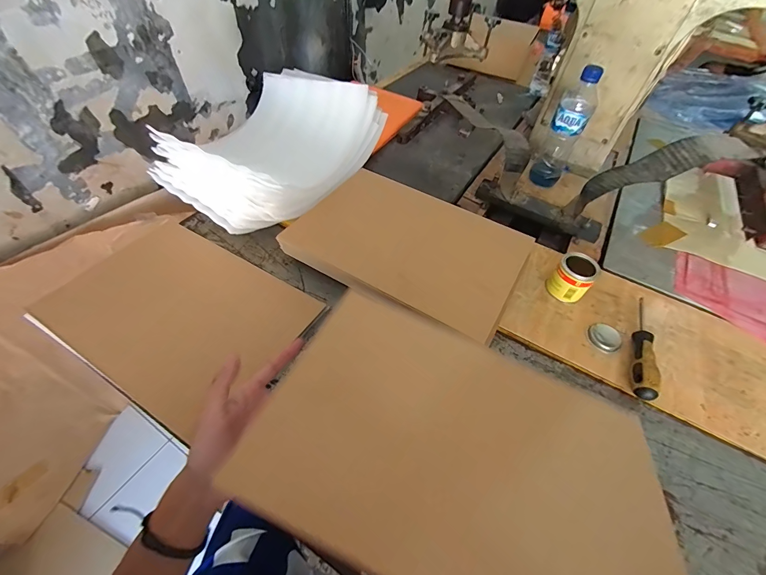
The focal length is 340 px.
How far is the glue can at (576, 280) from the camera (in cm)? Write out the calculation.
Edges: (587, 255), (557, 300)
Real size across the view ≈ 8.3 cm
Size in pixels = √((587 − 557)² + (300 − 255)²) = 54 px
Depth = focal length × real size ÷ size in pixels = 340 × 8.3 ÷ 54 = 52.3 cm
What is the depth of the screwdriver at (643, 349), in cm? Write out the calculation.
Edges: (643, 298), (643, 401)
Real size across the view ≈ 14.4 cm
Size in pixels = 401 − 298 = 103 px
Depth = focal length × real size ÷ size in pixels = 340 × 14.4 ÷ 103 = 47.5 cm
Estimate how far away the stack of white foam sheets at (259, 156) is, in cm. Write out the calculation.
Edges: (163, 188), (376, 93)
Real size across the view ≈ 41.7 cm
Size in pixels = √((376 − 163)² + (188 − 93)²) = 233 px
Depth = focal length × real size ÷ size in pixels = 340 × 41.7 ÷ 233 = 60.8 cm
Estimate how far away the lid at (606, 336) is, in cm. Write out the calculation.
Edges: (587, 337), (622, 337)
Real size across the view ≈ 4.9 cm
Size in pixels = 622 − 587 = 35 px
Depth = focal length × real size ÷ size in pixels = 340 × 4.9 ÷ 35 = 47.6 cm
